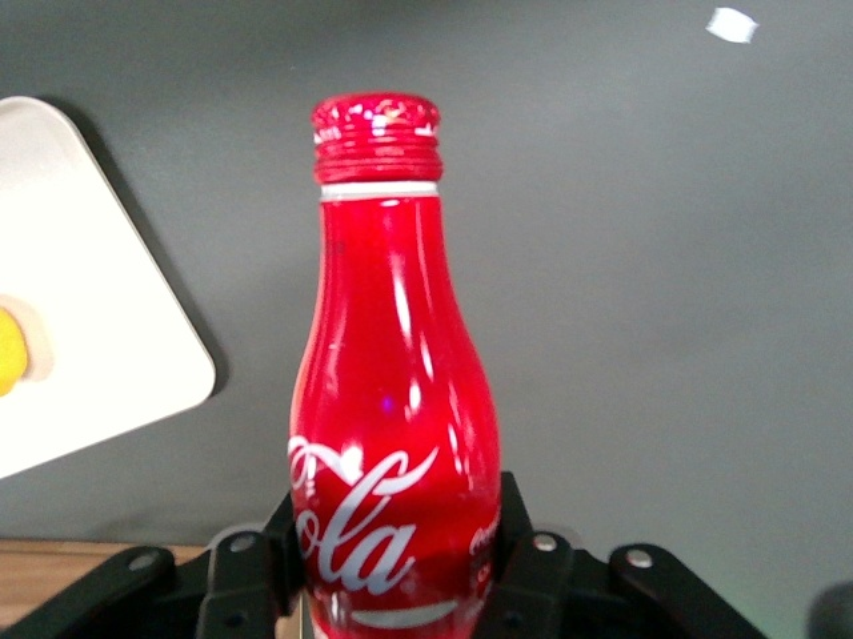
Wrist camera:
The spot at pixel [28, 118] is 0 cm above the table.
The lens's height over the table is 41 cm.
